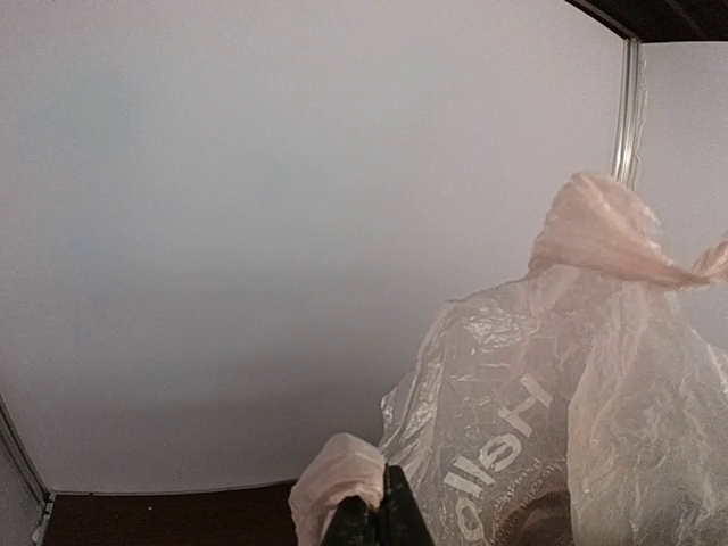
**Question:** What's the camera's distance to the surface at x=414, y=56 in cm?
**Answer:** Approximately 47.5 cm

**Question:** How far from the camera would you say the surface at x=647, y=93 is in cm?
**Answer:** Approximately 60.0 cm

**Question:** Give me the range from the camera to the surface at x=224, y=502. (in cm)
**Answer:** Approximately 57.0 cm

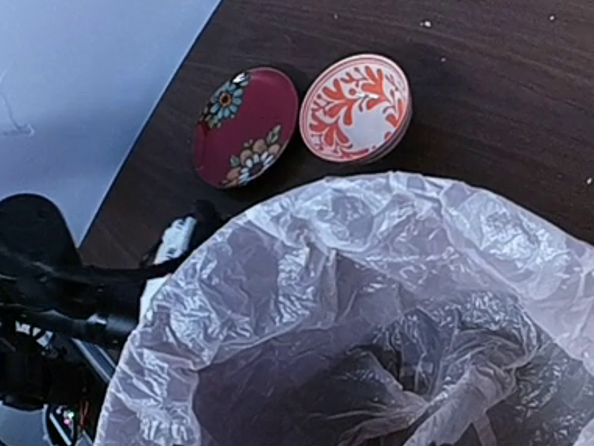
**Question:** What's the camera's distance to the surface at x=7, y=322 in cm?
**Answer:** Approximately 33.6 cm

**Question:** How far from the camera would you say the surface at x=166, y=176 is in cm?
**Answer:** Approximately 68.3 cm

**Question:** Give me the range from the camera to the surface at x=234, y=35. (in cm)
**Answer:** Approximately 70.5 cm

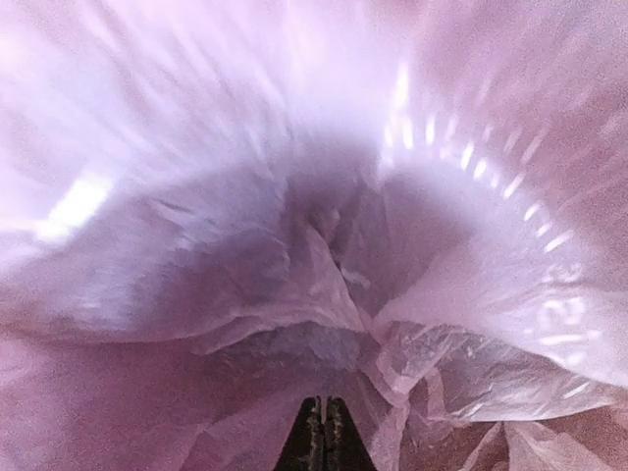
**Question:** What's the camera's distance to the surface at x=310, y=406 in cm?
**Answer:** Approximately 8.2 cm

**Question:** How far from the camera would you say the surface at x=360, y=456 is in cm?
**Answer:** Approximately 6.0 cm

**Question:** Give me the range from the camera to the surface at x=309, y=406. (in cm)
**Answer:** Approximately 8.2 cm

